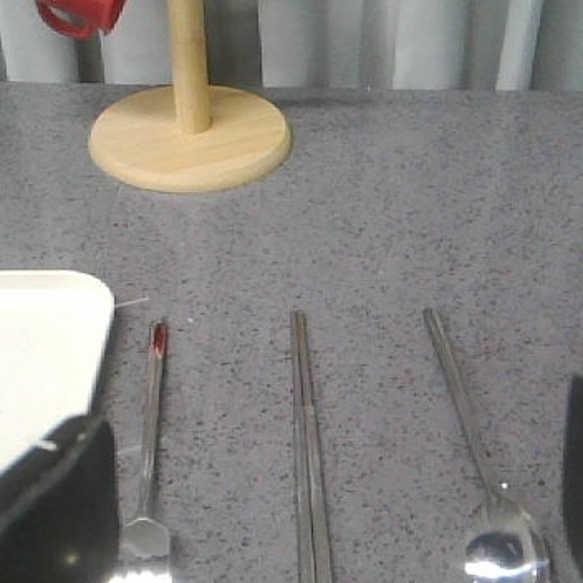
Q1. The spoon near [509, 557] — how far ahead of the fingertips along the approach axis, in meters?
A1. Close to 0.179 meters.

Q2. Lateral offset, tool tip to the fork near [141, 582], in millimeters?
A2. 79 millimeters left, approximately.

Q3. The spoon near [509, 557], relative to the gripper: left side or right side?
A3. Confirmed: right.

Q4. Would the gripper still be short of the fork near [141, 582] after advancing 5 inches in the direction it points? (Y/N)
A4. Y.

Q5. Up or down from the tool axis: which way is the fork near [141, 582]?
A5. It's down.

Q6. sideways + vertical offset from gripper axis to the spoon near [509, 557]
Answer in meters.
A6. Shift 0.071 meters right and 0.173 meters down.

